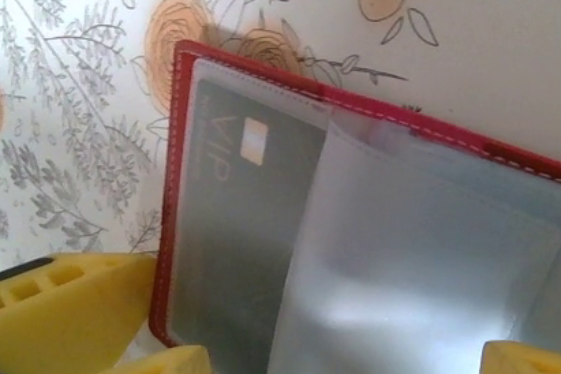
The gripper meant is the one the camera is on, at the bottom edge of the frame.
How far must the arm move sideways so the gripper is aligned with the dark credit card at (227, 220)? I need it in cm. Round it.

left 3 cm

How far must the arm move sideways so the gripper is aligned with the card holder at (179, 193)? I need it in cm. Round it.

left 5 cm

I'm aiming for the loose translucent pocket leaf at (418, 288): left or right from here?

right

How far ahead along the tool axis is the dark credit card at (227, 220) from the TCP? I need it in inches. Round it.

~3 in

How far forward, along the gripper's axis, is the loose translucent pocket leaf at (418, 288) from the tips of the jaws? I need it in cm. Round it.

~2 cm

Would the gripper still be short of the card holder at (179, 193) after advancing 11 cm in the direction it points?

no

